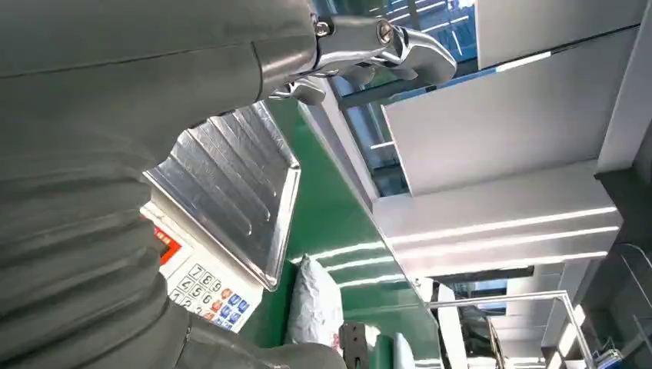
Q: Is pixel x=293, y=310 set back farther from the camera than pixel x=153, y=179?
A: Yep
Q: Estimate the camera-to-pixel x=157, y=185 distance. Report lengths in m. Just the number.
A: 0.268
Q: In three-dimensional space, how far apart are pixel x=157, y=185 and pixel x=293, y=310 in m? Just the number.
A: 0.283
